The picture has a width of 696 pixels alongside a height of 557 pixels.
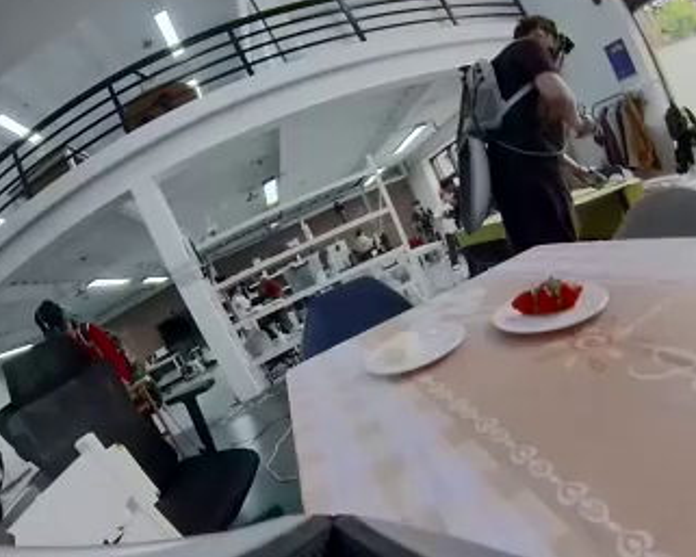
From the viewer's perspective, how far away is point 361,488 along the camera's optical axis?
0.721 ft

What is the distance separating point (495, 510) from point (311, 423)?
0.831ft

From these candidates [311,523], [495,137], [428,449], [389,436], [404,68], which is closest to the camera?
[311,523]

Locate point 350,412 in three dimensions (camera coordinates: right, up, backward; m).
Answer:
(0.003, -0.154, -0.355)

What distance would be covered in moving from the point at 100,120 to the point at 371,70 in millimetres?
2776

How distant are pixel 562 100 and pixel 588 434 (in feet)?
4.685

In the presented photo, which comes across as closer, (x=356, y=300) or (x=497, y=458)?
(x=497, y=458)

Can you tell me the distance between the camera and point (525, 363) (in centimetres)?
30.4

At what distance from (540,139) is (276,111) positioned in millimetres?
2472

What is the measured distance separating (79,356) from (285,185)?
13.131ft

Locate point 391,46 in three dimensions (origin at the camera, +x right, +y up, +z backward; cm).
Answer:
(45.9, 245.4, -323.0)

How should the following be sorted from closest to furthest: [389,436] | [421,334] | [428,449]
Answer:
[428,449]
[389,436]
[421,334]

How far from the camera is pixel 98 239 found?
3.473m

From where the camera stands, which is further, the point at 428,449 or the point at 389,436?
the point at 389,436

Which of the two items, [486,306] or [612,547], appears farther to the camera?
[486,306]

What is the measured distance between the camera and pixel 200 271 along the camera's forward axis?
9.183ft

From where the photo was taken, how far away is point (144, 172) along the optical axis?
271.9cm

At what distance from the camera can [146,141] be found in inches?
105.54

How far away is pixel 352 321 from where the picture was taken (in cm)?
109.3

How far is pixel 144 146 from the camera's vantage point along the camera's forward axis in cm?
268.8

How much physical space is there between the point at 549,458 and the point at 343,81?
3.631 metres

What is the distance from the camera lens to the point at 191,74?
3.067 meters

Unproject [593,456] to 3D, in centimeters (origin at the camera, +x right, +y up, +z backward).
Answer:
(15.8, -10.4, -16.0)
